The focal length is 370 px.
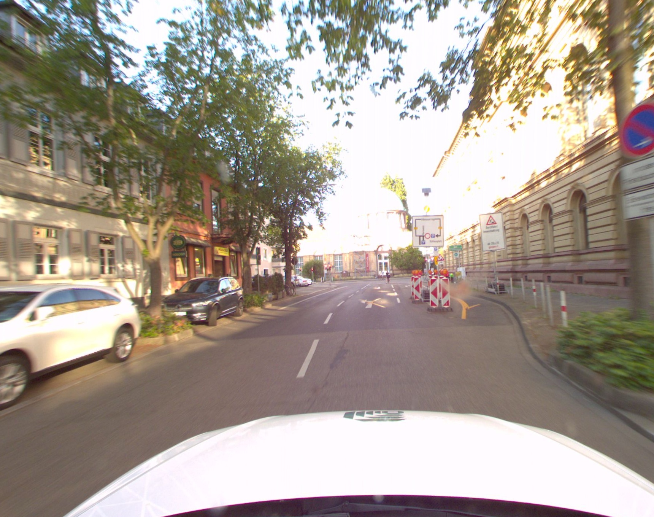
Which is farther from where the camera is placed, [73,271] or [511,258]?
[511,258]

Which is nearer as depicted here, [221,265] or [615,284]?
[615,284]

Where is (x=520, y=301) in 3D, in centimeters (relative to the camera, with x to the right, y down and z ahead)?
(762, 166, 1360)

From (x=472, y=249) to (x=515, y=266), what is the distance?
1709cm

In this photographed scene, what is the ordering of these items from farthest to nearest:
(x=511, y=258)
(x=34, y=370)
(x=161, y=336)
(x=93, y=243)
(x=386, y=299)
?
(x=511, y=258), (x=386, y=299), (x=93, y=243), (x=161, y=336), (x=34, y=370)

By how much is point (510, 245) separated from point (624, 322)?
2007cm

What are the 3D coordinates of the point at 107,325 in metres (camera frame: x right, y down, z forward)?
(-4.34, 1.34, 7.93)

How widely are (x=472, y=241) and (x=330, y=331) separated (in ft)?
107

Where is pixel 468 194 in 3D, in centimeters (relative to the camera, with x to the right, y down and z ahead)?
(1579, -690, 3939)

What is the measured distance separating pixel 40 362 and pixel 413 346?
6238 mm

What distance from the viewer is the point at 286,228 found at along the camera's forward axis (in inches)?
1091

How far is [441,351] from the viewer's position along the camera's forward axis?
6.64 m

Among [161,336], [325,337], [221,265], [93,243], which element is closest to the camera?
[325,337]

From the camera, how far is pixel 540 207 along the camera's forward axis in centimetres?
1839

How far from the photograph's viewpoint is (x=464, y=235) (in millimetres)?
41552

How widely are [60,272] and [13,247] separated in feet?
6.21

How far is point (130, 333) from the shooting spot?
341 inches

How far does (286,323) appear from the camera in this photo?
40.8ft

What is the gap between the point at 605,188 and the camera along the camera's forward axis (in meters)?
12.7

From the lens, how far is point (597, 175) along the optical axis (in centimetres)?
1316

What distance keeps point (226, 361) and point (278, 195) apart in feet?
66.5

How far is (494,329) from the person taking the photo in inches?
343

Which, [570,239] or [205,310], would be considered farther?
[570,239]
